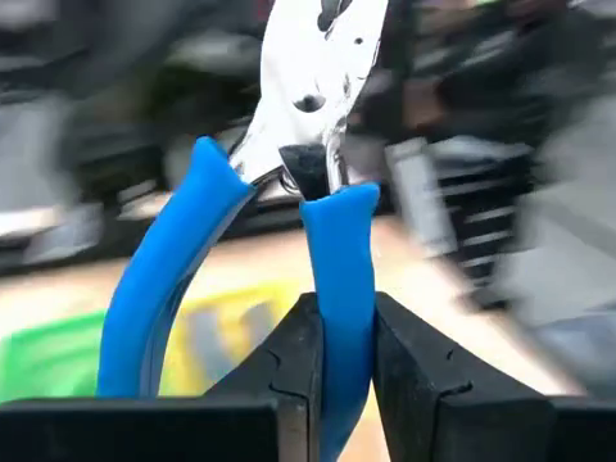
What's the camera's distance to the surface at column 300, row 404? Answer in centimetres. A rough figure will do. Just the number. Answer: 6
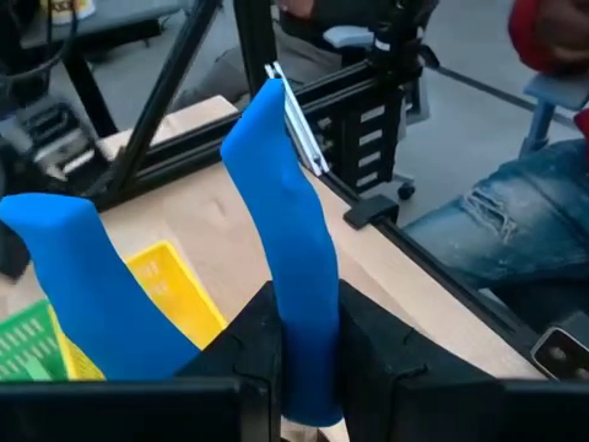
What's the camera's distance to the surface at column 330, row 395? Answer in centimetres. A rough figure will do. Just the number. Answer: 9
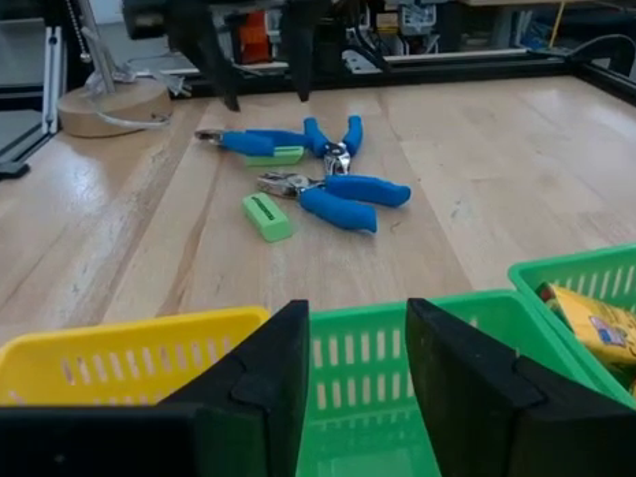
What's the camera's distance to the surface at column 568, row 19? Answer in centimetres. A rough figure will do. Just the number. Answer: 242
